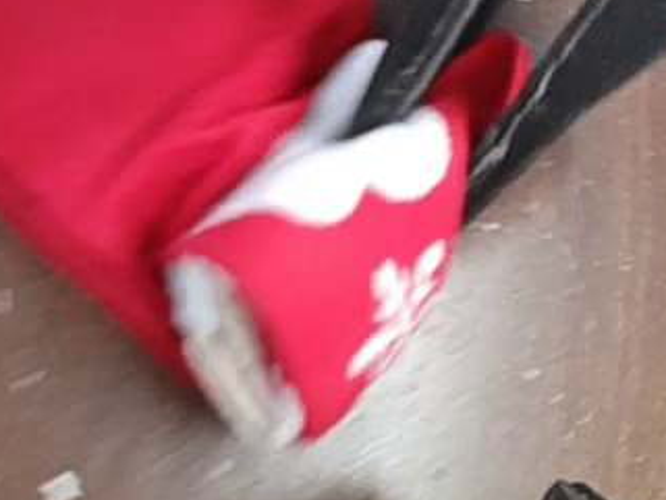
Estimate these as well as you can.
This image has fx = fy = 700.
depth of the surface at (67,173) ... 11.8 cm
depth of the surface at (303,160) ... 10.7 cm
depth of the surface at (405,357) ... 14.1 cm
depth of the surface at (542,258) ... 16.1 cm
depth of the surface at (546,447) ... 14.7 cm
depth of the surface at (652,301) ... 17.0 cm
